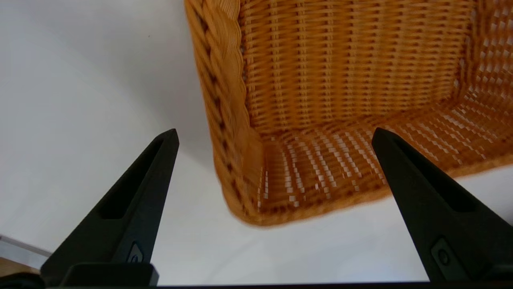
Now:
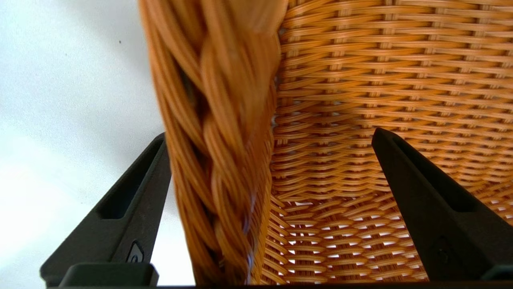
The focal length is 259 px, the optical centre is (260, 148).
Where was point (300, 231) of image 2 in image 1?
[276, 157]
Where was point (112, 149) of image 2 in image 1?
[145, 111]
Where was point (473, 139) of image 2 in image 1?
[378, 78]
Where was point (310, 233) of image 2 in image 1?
[282, 157]
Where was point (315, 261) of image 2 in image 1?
[288, 174]
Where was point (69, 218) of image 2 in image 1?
[116, 167]
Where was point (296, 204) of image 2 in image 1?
[271, 140]
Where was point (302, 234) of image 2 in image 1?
[277, 158]
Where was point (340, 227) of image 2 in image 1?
[302, 150]
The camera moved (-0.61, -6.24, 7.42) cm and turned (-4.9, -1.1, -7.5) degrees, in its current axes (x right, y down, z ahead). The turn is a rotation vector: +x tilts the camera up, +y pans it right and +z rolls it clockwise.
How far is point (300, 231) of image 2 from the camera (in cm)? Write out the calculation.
In image 1: (276, 157)
Lens distortion: small
Without the rotation = (276, 157) rotated by (4.9, 1.1, 7.5) degrees = (281, 137)
Shift in y = 137 - 231 = -94 px
Pixels from centre = 137 - 148 = -11 px
Depth = (focal length · move down - pixels from centre · move ahead) / shift = (259 · (-6.24) - (-11) · 7.42) / (-94) = (-1616.16 - (-81.62)) / (-94) = -1534.54 / (-94) = 16.3 cm
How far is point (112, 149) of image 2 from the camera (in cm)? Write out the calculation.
In image 1: (145, 111)
Lens distortion: small
Without the rotation = (145, 111) rotated by (4.9, 1.1, 7.5) degrees = (156, 74)
Shift in y = 74 - 149 = -75 px
Pixels from centre = 74 - 148 = -74 px
Depth = (focal length · move down - pixels from centre · move ahead) / shift = (259 · (-6.24) - (-74) · 7.42) / (-75) = (-1616.16 - (-549.08)) / (-75) = -1067.08 / (-75) = 14.2 cm
